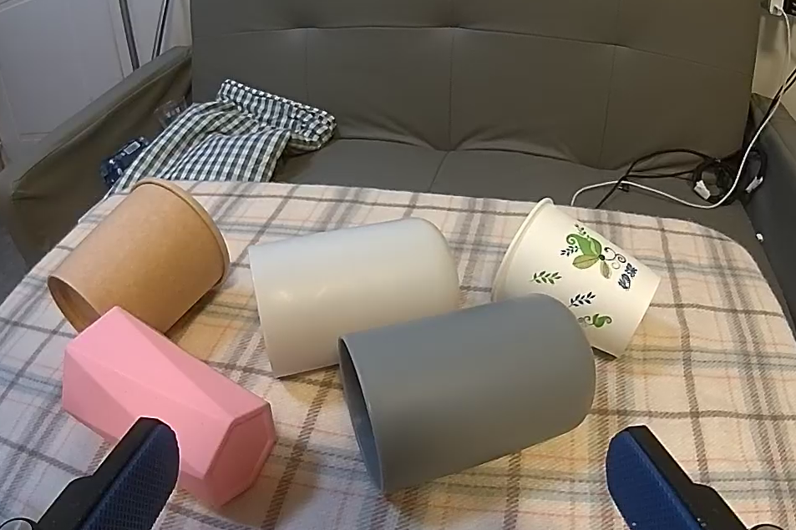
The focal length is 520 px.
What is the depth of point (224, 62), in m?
0.996
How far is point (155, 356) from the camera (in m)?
0.212
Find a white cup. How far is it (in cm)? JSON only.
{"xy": [564, 259], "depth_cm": 26.2}
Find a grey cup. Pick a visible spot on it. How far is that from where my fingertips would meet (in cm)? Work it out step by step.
Where the fingertips would meet: pixel (398, 418), depth ≈ 12.9 cm
Grey cup: pixel (453, 391), depth ≈ 19.1 cm
Forward = object depth - fingertip depth = 19.1 - 12.9 = 6.2 cm
Right of the fingertips ≈ 2.1 cm
Down from the fingertips ≈ 0.7 cm
Distance = sqrt(forward^2 + right^2 + down^2) = sqrt(6.2^2 + 2.1^2 + 0.7^2) = 6.6 cm
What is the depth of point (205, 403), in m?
0.197
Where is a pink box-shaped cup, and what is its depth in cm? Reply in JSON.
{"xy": [124, 372], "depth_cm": 20.3}
